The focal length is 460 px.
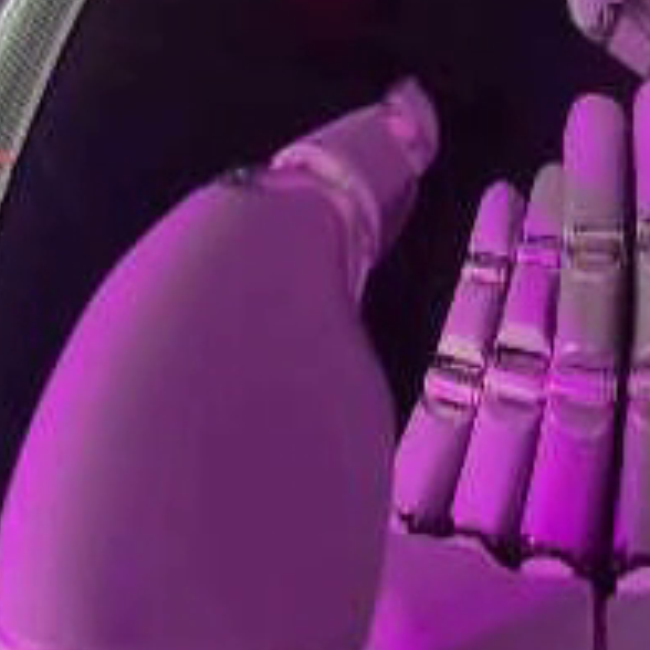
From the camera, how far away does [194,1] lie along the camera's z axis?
1.024 meters

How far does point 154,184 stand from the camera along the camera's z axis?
3.020 ft

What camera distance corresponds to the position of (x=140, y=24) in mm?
1085

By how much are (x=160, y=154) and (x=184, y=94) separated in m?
0.129

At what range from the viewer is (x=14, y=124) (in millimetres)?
1121

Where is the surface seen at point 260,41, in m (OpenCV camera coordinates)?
(-0.149, -0.497, 0.902)

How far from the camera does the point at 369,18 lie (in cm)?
81.1

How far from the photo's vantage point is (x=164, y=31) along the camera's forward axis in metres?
1.038

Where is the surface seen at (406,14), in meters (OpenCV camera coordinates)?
(0.156, -0.488, 0.784)

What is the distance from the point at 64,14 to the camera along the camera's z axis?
120.9cm

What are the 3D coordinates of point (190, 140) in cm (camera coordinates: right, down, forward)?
(-29.3, -31.2, 90.7)

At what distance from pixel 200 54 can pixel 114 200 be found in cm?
34.2

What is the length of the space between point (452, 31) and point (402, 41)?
9.7 centimetres

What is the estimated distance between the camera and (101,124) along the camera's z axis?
1038 mm

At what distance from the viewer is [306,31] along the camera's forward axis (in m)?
0.862

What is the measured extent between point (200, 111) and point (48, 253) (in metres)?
0.493
